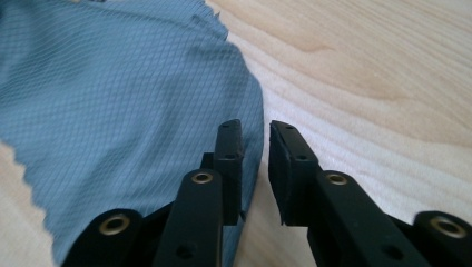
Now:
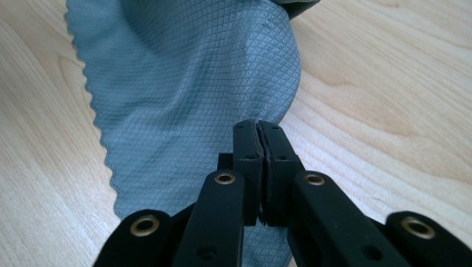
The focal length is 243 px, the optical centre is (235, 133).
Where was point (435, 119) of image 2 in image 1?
[425, 79]
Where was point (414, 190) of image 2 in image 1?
[404, 159]
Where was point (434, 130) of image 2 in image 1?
[424, 91]
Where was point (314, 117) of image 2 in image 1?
[289, 88]
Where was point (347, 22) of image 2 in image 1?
out of view
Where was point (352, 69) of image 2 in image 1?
[330, 31]
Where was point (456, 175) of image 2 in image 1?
[450, 138]
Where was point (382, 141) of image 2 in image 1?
[366, 109]
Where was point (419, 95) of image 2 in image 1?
[406, 53]
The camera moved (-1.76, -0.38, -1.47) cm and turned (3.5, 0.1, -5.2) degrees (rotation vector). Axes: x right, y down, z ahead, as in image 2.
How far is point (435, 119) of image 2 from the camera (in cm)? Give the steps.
In image 1: (425, 79)
Lens distortion: small
With the camera's turn undone = (425, 79) rotated by (-3.5, -0.1, 5.2) degrees = (426, 112)
Parallax in x = 426 - 435 = -9 px, too small to triangulate
Depth ~ 15.5 cm
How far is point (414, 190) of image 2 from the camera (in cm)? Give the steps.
In image 1: (404, 159)
Lens distortion: small
With the camera's turn undone = (404, 159) rotated by (-3.5, -0.1, 5.2) degrees = (401, 189)
Parallax in x = 401 - 414 = -13 px
Pixels from centre = 401 - 235 = 166 px
Depth = (focal length * move right - pixels from centre * move ahead) / parallax = (243 * (-1.76) - 166 * (-1.47)) / (-13) = (-427.68 - (-244.02)) / (-13) = -183.66 / (-13) = 14.1 cm
